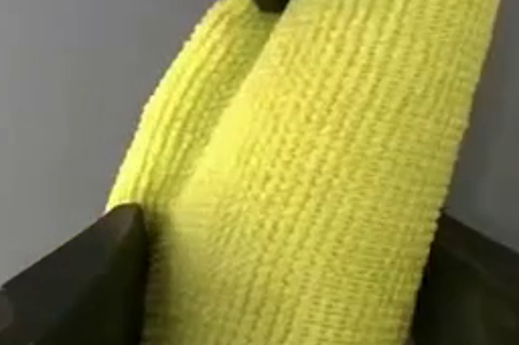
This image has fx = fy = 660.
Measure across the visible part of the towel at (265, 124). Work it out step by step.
True span ≈ 4.6 cm
Opposite edges: (155, 93), (451, 177)
Span in the image = √((451 - 155)² + (177 - 93)²) = 308 px
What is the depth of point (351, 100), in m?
0.088
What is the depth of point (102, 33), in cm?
11.5
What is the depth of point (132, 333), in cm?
9.5
